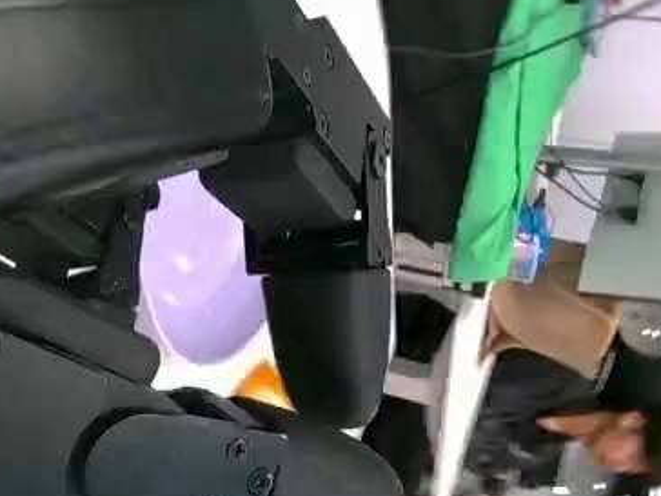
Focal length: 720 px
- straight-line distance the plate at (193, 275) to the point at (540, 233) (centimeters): 107.9
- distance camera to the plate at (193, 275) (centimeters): 39.9
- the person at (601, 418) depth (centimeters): 198.6
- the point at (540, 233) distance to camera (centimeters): 137.2
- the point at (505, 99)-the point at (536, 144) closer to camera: point at (505, 99)
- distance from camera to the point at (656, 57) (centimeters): 207.6
